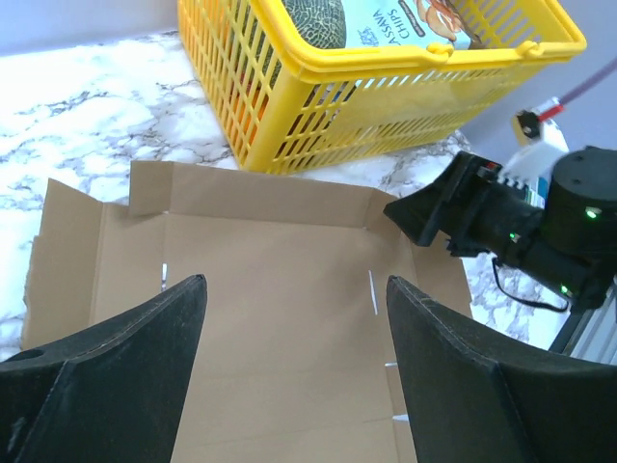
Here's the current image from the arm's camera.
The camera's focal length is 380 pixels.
- Can you tell how far point (x=314, y=146) is from the camera?
- 44.0 centimetres
- Determine whether point (x=450, y=410) or point (x=325, y=380) is closer to the camera.
- Point (x=450, y=410)
- From where this photo was taken, how far away is point (x=281, y=146)?
- 40.9 centimetres
- Of point (x=280, y=212) and point (x=173, y=314), which lies nearer to the camera?
- Point (x=173, y=314)
- What's the depth to point (x=169, y=401)?
- 11.1 centimetres
- Give the 3D distance separating point (x=450, y=410) and point (x=173, y=314).
- 8.0 centimetres
